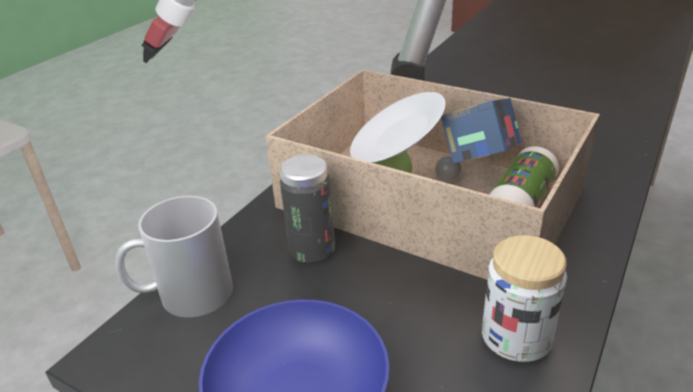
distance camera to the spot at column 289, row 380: 604 mm
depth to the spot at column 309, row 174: 690 mm
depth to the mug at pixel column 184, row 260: 644 mm
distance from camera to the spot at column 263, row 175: 2146 mm
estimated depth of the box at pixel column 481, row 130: 771 mm
